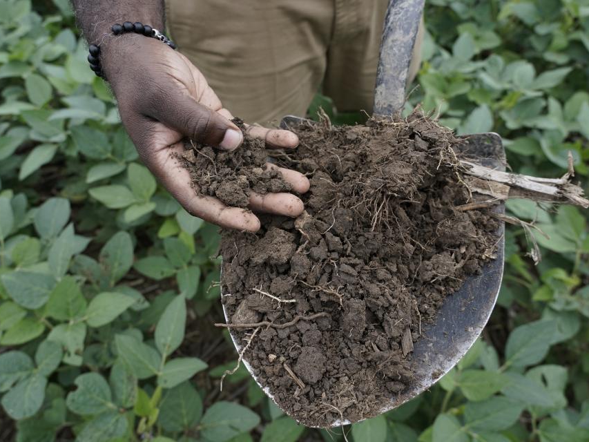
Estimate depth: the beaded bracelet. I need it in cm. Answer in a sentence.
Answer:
I'd say 50.0 centimeters.
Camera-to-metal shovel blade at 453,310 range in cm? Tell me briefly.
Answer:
Maybe 46.5 centimeters.
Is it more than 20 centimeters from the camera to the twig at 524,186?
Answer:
yes
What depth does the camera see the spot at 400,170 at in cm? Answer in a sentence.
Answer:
The depth is 44.5 centimeters.
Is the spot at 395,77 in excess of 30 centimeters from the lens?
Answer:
yes
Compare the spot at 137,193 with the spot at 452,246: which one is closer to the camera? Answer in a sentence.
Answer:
The spot at 452,246 is the nearer one.
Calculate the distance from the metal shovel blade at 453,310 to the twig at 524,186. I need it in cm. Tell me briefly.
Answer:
Just about 11.9 centimeters.
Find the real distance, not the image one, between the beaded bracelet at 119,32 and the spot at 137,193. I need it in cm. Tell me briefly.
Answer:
About 20.9 centimeters.
